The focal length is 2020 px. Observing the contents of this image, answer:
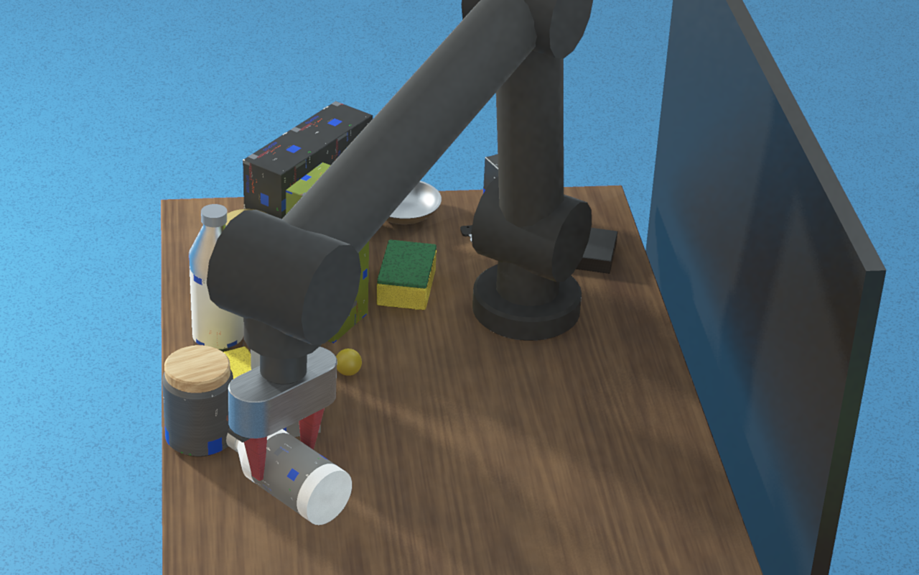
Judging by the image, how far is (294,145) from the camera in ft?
8.246

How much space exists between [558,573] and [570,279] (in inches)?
19.94

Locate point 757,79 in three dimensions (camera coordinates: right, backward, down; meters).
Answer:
(0.334, -2.260, -0.232)

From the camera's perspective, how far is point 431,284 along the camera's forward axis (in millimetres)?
2563

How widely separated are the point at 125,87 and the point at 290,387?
256.9cm

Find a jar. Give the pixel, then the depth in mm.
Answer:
(197, 400), 2213 mm

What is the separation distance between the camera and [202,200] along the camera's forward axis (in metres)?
2.713

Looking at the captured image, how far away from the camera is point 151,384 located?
3.563 meters

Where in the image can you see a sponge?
(406, 274)

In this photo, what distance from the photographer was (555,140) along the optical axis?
2336mm

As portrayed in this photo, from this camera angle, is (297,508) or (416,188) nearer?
(297,508)

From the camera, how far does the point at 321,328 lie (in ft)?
6.389

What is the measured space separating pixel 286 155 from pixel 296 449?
0.546m

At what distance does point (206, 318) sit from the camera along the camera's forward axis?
238.6cm

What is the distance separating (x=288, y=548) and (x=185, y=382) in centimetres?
21.7

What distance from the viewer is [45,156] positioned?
419.4cm

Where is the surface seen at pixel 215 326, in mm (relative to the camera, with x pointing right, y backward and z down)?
(-288, -2391, 46)

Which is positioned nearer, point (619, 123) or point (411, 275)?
point (411, 275)

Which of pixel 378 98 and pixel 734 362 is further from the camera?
pixel 378 98
